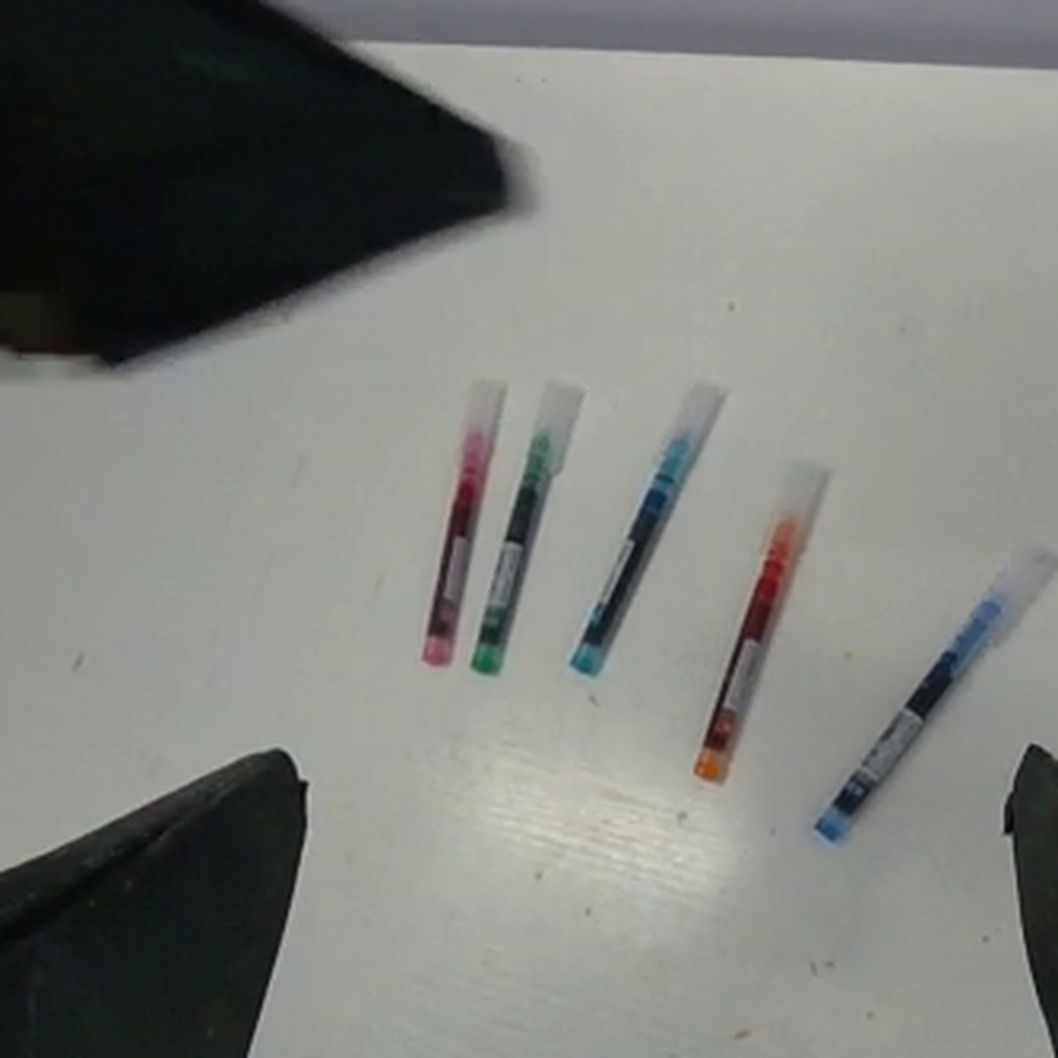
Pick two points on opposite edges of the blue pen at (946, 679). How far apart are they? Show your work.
Real size ≈ 14.2 cm
Endpoints: (827, 840), (1043, 551)
Size in the image = √((1043 − 827)² + (840 − 551)²) = 361 px
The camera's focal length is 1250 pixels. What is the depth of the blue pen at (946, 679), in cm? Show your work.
Distance = focal length × real size / size in the image = 1250 × 14.2 / 361 = 49.2 cm
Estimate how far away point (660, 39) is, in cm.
65.1
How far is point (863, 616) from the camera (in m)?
0.503
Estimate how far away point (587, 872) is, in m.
0.498
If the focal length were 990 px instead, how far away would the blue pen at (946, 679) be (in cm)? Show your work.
Distance = focal length × real size / size in the image = 990 × 14.2 / 361 = 38.9 cm
